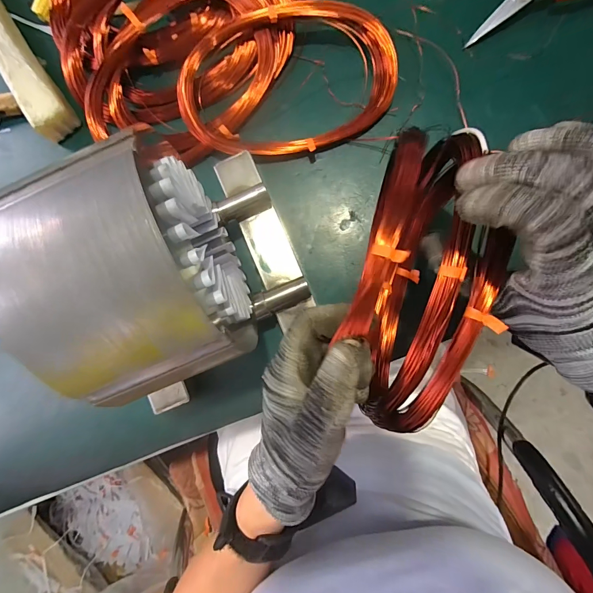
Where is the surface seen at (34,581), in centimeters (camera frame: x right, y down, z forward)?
(-61.0, 66.1, 76.6)

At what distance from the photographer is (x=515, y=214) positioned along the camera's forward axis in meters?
0.144

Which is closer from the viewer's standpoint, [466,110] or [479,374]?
[466,110]

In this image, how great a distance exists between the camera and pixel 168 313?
0.618 feet

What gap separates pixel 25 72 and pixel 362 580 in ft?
1.735

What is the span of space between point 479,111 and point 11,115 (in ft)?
1.621

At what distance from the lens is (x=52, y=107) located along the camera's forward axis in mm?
324

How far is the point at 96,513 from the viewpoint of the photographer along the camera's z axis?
81.8 centimetres

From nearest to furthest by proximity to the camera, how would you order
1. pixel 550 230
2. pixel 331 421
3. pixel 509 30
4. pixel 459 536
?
pixel 550 230, pixel 331 421, pixel 459 536, pixel 509 30

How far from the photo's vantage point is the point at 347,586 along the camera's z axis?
8.41 inches

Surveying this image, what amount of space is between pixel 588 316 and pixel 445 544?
6.75 inches

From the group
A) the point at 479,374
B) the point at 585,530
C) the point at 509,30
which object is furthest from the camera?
the point at 479,374

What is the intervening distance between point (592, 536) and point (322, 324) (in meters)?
0.429

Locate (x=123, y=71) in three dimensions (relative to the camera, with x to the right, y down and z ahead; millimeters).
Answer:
(-177, -230, 328)

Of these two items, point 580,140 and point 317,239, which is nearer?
point 580,140

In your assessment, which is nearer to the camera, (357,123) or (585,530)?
(357,123)

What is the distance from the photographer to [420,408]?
0.202m

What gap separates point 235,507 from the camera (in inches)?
9.26

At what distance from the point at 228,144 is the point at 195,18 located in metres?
0.126

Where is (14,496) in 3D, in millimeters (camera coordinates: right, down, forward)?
(-293, 207, 340)

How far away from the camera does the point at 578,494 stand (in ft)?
3.133

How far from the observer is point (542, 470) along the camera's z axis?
1.356 feet

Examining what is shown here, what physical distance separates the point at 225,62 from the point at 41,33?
0.803ft
